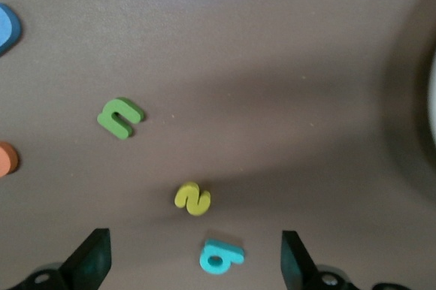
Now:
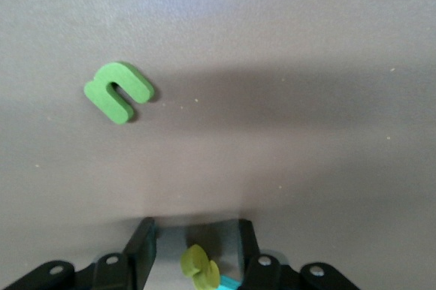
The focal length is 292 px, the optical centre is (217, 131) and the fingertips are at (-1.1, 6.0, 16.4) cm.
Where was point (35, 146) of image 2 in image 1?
[69, 161]
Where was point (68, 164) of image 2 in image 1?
[93, 171]
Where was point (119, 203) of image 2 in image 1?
[130, 192]
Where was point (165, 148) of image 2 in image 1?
[156, 151]
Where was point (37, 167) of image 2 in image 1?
[72, 175]
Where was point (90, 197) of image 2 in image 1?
[110, 191]
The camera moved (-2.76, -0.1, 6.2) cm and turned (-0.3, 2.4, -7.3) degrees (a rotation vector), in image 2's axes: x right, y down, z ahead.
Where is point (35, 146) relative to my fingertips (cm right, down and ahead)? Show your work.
In image 1: (69, 161)
Lens distortion: small
Without the rotation = (69, 161) rotated by (0.3, -2.4, 7.3) degrees = (51, 140)
Disparity in x = 51 − 35 = 16 px
Pixels from centre = 51 − 217 = -166 px
Depth = (focal length × move right − pixels from centre × move ahead) ÷ disparity = (292 × (-2.76) − (-166) × 6.2) ÷ 16 = (-805.92 − (-1029.2)) ÷ 16 = 223.28 ÷ 16 = 14.0 cm
Right of the camera = (x − centre x) × depth ÷ focal length = (35 − 217) × 14.0 ÷ 292 = -8.7 cm
Down from the camera = (y − centre y) × depth ÷ focal length = (146 − 131) × 14.0 ÷ 292 = 0.7 cm
Offset = (right, down, depth) − fingertips = (-8.7, 0.7, 14.0) − (-1.1, 6.0, 16.4) = (-7.6, -5.3, -2.4) cm
Is that point where the fingertips would close? no
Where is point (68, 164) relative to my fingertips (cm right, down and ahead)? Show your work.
In image 1: (93, 171)
Lens distortion: small, but the parallax is too slight for a reliable depth
Estimated depth ≈ 14.8 cm
Right of the camera = (x − centre x) × depth ÷ focal length = (68 − 217) × 14.8 ÷ 292 = -7.6 cm
Down from the camera = (y − centre y) × depth ÷ focal length = (164 − 131) × 14.8 ÷ 292 = 1.7 cm
Offset = (right, down, depth) − fingertips = (-7.6, 1.7, 14.8) − (-1.1, 6.0, 16.4) = (-6.5, -4.3, -1.6) cm
Is that point where the fingertips would close? no
